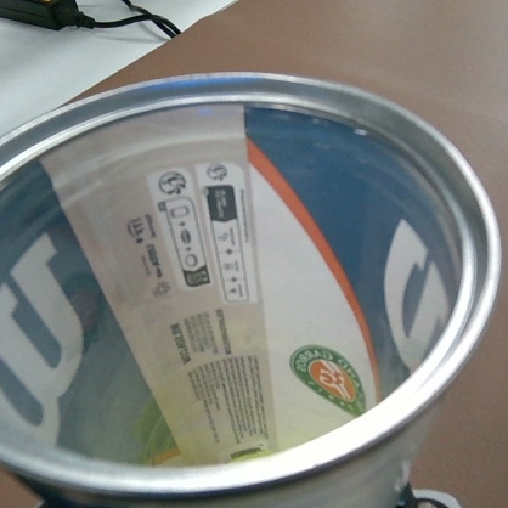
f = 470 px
Left or right: which way must the jaws travel to line up with the labelled can? I'm going with left.
Project the fingertip-to-labelled can vector onto the approach axis: how long is it? 1.1cm or so.
